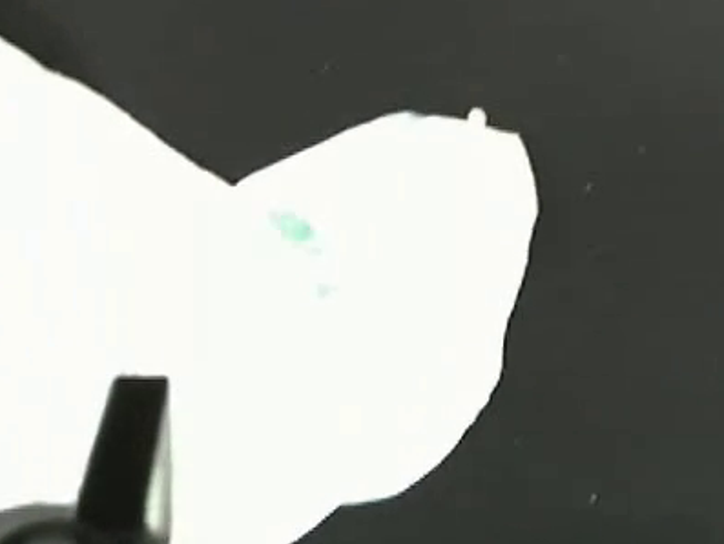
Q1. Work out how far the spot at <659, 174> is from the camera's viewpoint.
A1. Maybe 37.6 cm.

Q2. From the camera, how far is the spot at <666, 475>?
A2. Depth: 43.6 cm.

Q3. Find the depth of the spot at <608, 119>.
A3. That's 36.5 cm.

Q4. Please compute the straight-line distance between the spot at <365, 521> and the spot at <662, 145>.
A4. It's about 15.4 cm.

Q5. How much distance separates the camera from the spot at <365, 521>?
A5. 43.4 cm from the camera.

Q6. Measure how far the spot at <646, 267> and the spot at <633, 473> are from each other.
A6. About 7.9 cm apart.

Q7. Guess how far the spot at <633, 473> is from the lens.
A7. It's roughly 43.5 cm from the lens.

